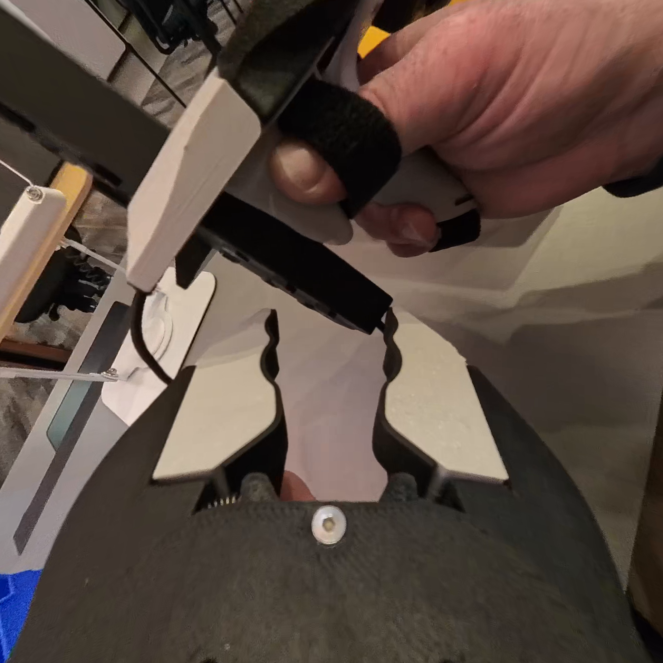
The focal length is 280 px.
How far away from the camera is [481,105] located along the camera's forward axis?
0.086 m

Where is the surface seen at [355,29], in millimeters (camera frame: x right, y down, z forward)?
(7, -95, 87)

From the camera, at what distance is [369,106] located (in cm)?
7.9

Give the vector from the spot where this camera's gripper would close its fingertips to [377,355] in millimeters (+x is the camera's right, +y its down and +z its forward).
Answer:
(38, 30, 89)

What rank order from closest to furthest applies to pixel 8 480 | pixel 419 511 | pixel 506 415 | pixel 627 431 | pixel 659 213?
pixel 419 511
pixel 506 415
pixel 627 431
pixel 659 213
pixel 8 480

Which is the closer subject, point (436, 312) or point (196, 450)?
point (196, 450)

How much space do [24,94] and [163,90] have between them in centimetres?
491.0

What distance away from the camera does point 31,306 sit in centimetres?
134.1

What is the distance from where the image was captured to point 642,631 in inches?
7.13

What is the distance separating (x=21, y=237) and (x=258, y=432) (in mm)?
320

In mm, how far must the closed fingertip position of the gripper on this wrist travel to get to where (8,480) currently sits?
725

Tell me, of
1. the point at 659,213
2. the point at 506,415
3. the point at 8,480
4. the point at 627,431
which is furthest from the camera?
the point at 8,480

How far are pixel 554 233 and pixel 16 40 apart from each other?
0.267 metres

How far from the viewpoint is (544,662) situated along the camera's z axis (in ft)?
0.118

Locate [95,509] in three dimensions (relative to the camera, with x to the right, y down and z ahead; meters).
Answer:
(-0.046, 0.035, 0.055)

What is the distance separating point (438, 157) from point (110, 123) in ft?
0.389

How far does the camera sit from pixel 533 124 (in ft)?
0.291

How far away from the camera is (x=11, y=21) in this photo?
6.6 cm

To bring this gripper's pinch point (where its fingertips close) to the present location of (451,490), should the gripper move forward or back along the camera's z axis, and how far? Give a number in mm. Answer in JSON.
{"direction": "back", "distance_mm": 83}

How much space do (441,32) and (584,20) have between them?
0.037 meters

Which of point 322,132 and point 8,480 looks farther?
point 8,480

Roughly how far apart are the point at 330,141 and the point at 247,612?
0.340 ft

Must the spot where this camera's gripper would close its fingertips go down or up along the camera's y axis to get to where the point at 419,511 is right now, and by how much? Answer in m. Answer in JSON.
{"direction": "down", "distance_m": 0.043}

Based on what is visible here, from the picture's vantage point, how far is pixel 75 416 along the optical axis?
449 mm

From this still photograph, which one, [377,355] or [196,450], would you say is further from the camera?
[377,355]

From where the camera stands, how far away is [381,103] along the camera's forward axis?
8.2 centimetres

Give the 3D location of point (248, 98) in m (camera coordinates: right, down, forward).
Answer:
(-0.020, -0.057, 0.068)
